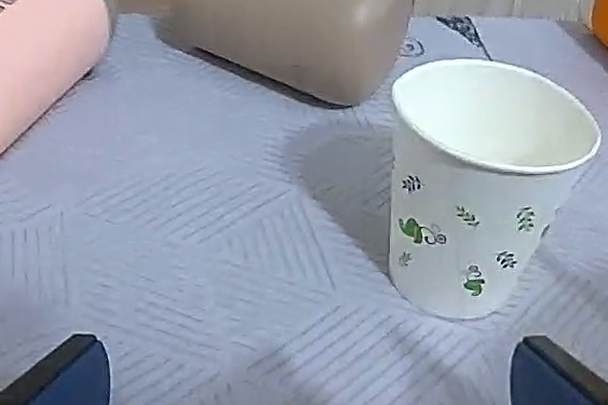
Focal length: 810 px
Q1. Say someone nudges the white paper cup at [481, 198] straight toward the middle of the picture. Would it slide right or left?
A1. Left

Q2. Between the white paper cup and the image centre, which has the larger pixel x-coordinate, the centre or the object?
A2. The object

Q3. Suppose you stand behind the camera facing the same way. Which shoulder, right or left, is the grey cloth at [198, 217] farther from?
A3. Right

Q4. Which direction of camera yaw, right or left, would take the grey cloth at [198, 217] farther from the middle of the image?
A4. Right

